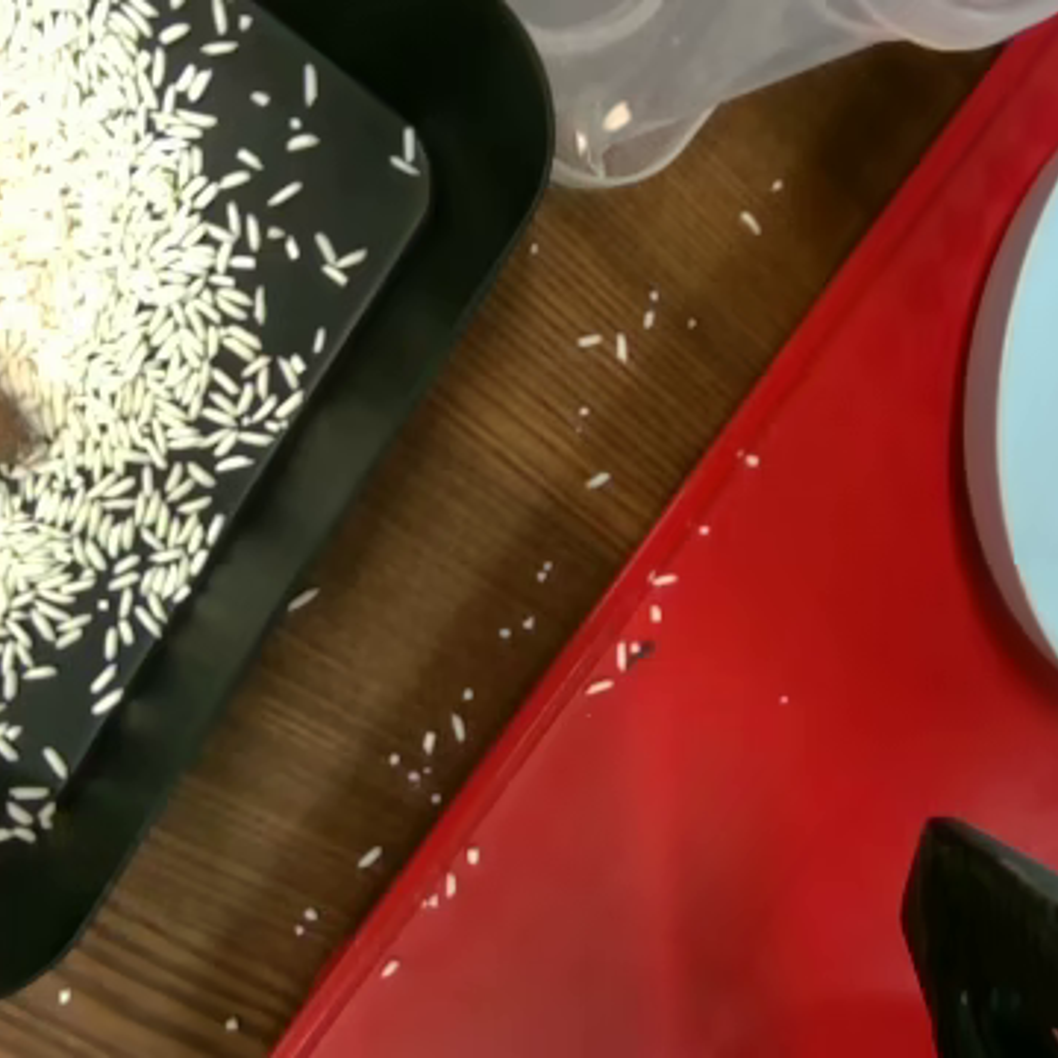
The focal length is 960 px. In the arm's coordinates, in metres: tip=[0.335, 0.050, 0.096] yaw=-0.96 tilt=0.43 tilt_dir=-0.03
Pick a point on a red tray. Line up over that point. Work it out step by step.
Red tray: pixel (695, 806)
Spot straight below the gripper: (307, 636)
Offset right in the picture ≈ 0.091 m
Offset up in the picture ≈ -0.046 m
Picture right, in the arm's axes = (cos(yaw), sin(yaw)) = (cos(-0.96), sin(-0.96)) = (0.574, -0.819)
Picture up, in the arm's axes = (-sin(yaw), cos(yaw)) = (0.819, 0.574)
Move = offset right × picture right + offset up × picture up = 0.091 × (0.574, -0.819) + (-0.046) × (0.819, 0.574) = (0.015, -0.101) m
New position = tip + move = (0.335, 0.050) + (0.015, -0.101) = (0.350, -0.051) m
Length of the move = √(0.015² + (-0.101)²) = 0.102 m
Already lined up (within 0.02 m)? 0.102 ≥ 0.02, so no
